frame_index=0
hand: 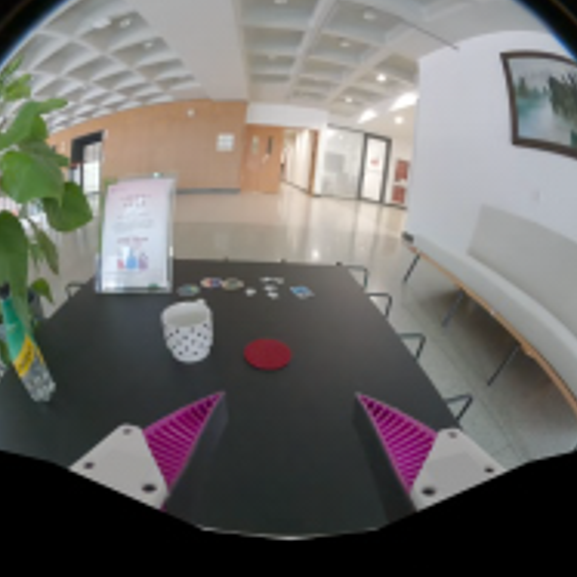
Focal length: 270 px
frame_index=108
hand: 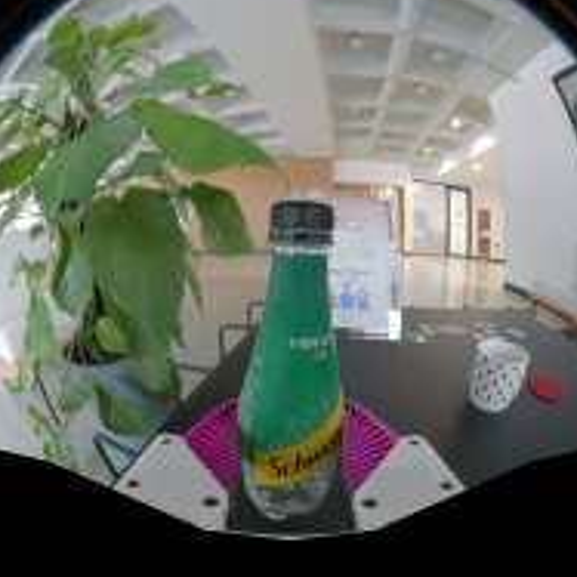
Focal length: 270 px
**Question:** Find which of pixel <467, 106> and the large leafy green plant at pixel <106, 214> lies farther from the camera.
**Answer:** Pixel <467, 106>.

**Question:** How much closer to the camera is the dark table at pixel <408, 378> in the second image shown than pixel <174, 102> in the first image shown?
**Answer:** 5.38 metres.

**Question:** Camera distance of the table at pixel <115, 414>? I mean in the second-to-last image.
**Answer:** ~0.31 metres.

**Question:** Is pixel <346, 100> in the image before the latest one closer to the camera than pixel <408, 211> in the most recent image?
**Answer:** Yes.

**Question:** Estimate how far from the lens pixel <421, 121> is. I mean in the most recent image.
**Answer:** ~4.32 metres.

